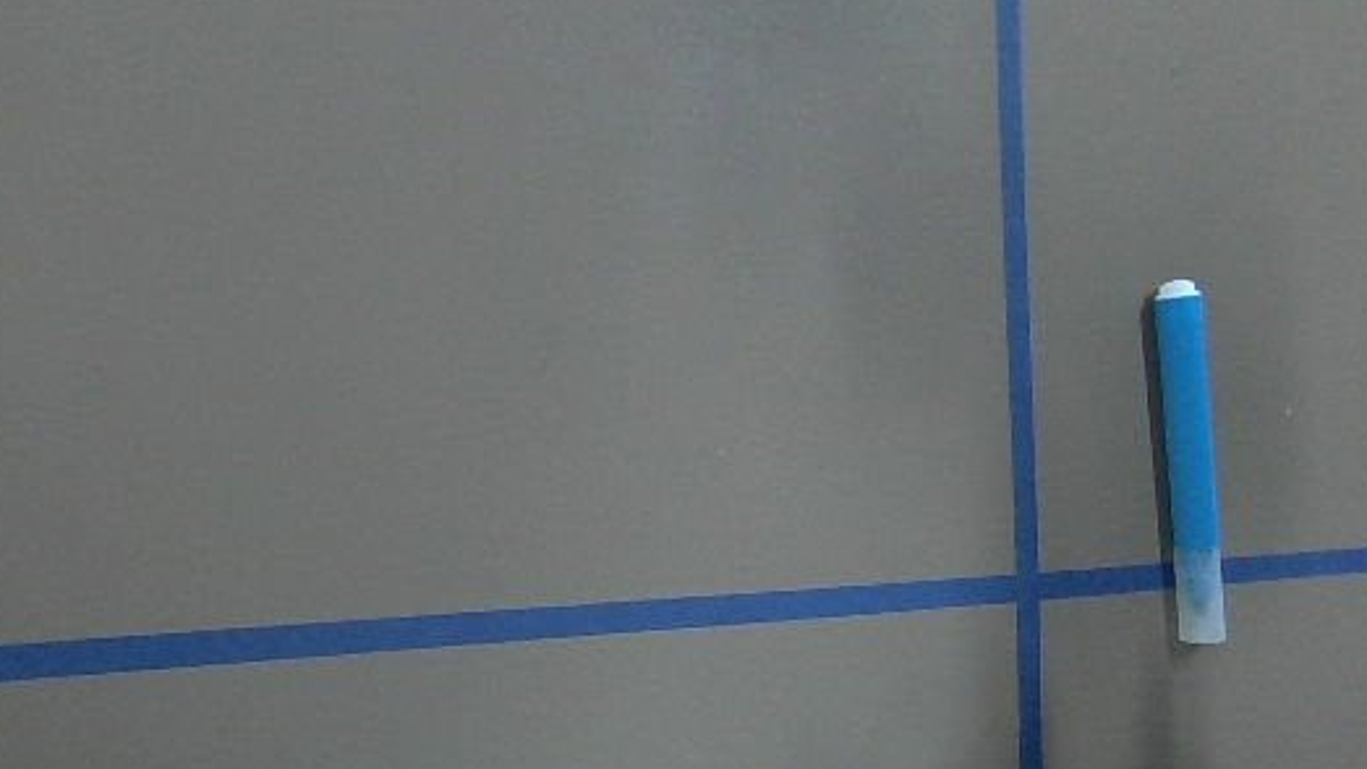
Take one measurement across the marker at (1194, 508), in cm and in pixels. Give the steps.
True size ≈ 13.2 cm
Edge pixels: (1177, 280), (1204, 640)
Size in the image = √((1204 - 1177)² + (640 - 280)²) = 361 px
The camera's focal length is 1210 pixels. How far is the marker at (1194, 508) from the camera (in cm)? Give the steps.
Distance from the camera = focal length × true size / size in the image = 1210 × 13.2 / 361 = 44.2 cm
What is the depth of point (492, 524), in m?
0.37
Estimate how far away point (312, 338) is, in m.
0.35
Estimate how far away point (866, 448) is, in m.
0.41
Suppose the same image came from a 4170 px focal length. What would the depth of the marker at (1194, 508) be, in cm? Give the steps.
Distance from the camera = focal length × true size / size in the image = 4170 × 13.2 / 361 = 152.5 cm
